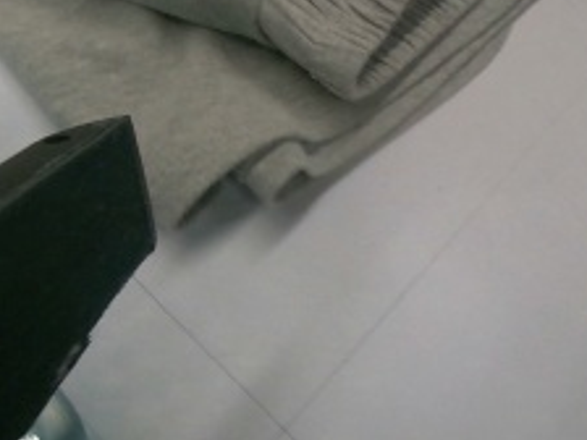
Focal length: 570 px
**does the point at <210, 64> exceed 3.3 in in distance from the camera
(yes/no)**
Yes

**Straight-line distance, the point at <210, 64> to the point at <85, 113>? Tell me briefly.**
1.8 in or so.

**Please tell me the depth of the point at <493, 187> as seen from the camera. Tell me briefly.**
About 8.4 in.

